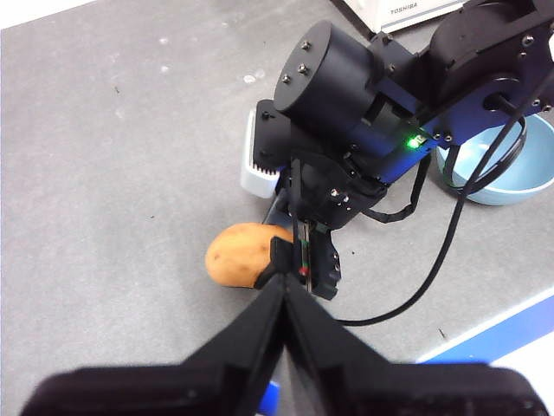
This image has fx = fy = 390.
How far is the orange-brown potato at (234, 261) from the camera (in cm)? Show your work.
Physical size: about 6.4 cm
Opposite edges: (217, 282), (266, 224)
Size in pixels = sqrt((266 - 217)^2 + (282 - 224)^2) = 76 px
Distance from the camera = focal length * physical size / size in pixels = 390 * 6.4 / 76 = 32.8 cm
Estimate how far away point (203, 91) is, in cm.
55.8
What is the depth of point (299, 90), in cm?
23.1
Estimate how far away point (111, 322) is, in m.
0.388
